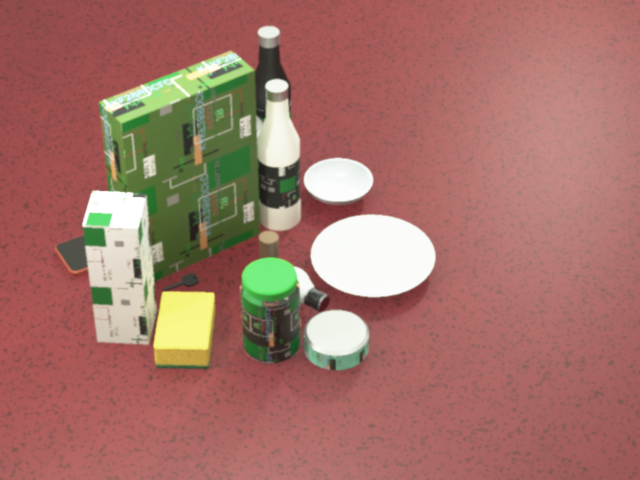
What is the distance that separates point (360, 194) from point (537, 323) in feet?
1.11

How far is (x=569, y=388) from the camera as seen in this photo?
81.06 inches

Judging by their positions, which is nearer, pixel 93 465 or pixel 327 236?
pixel 93 465

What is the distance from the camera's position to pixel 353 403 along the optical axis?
203.9 cm

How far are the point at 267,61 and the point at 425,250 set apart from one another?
351 mm

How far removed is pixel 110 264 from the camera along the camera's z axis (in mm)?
2032

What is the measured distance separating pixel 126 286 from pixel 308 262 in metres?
0.30

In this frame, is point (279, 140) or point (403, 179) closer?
point (279, 140)

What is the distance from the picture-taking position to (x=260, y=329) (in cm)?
204.9

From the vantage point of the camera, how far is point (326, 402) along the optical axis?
2.04m

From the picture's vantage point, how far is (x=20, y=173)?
2.40 meters

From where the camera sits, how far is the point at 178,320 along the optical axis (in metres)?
2.10

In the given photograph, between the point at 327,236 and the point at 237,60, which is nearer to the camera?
the point at 237,60

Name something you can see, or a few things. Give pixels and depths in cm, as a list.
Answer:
- box (188,158): 212.3 cm
- bowl (338,181): 237.7 cm

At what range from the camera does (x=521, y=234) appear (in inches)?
90.18

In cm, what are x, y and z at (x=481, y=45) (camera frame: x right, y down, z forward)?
(26.7, -32.2, 265.8)

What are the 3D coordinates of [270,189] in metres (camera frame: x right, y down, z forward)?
(-0.069, -0.071, 2.251)

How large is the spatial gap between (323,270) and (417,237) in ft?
0.49
